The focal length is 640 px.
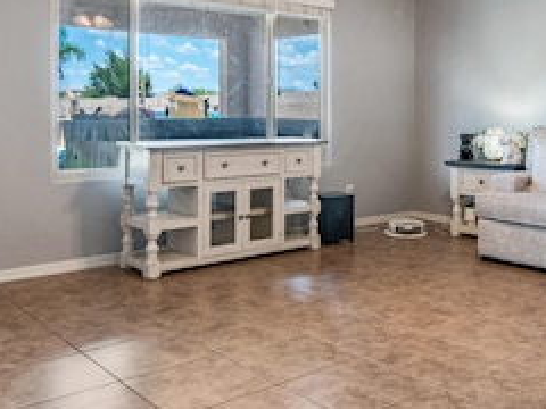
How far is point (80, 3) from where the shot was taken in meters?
4.37

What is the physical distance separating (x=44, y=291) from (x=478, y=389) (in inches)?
104

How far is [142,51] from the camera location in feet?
15.3

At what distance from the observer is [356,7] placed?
564cm

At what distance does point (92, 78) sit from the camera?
4.49 m

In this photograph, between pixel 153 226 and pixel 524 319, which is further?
pixel 153 226

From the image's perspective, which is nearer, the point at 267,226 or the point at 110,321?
the point at 110,321

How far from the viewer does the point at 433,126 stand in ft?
19.8

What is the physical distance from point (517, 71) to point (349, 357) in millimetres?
3453

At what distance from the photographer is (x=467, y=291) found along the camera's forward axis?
3.77 metres

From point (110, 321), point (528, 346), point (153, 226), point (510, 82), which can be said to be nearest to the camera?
point (528, 346)

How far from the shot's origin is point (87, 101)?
448 centimetres

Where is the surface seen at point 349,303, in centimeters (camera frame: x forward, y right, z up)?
(363, 45, -54)

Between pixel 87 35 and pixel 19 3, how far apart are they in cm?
46

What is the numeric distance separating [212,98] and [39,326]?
228 centimetres

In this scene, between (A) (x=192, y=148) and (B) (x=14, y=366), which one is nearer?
(B) (x=14, y=366)

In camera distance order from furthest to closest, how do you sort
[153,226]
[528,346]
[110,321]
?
1. [153,226]
2. [110,321]
3. [528,346]

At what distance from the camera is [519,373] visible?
8.47ft

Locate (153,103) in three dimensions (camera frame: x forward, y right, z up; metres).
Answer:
(4.76, -0.84, 0.76)

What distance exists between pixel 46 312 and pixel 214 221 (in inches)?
49.3

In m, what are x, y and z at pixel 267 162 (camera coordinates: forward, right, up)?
(4.68, -0.02, 0.32)

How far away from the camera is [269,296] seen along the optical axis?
381cm

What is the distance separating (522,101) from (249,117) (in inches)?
91.8
